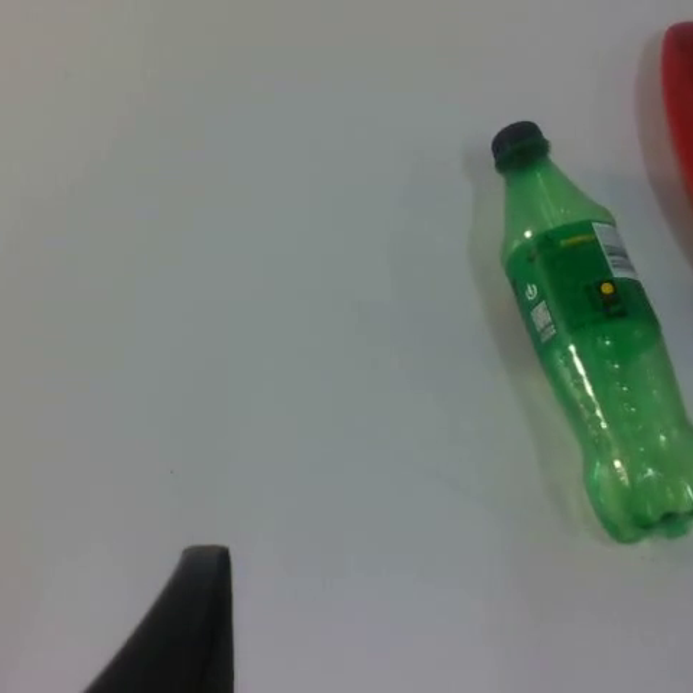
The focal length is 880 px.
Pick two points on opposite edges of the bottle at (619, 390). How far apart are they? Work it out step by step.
Actual span: about 24.2 cm
Endpoints: (520, 123), (674, 536)
Span in the image = sqrt((674 - 520)^2 + (536 - 123)^2) = 441 px
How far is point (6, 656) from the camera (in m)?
0.39
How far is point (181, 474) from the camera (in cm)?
43.7
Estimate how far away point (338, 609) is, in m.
0.41
